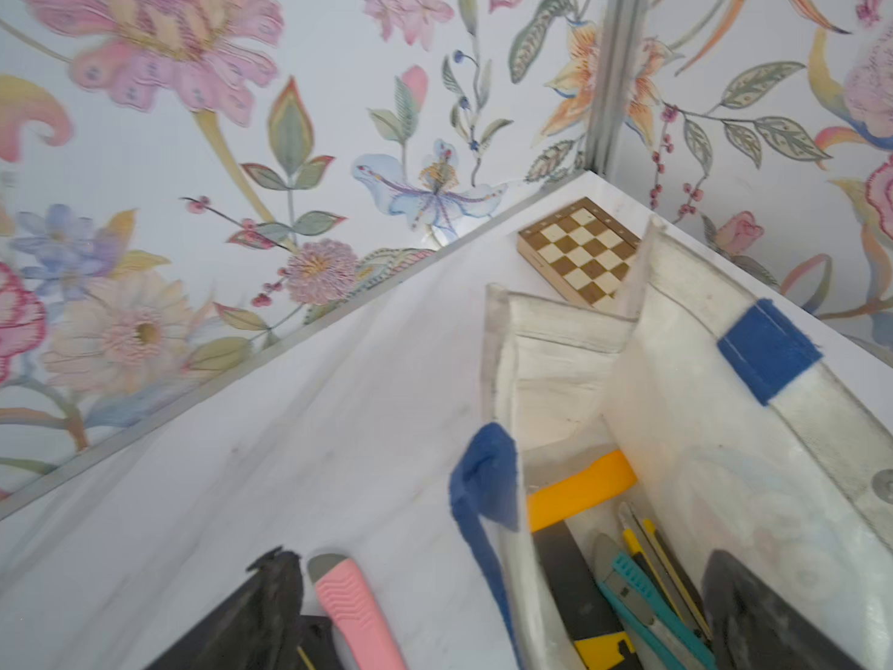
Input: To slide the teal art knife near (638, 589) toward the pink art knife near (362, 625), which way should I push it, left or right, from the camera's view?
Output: left
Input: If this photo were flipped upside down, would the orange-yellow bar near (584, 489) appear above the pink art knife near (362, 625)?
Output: no
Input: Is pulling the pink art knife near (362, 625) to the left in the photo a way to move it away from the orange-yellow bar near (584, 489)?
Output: yes
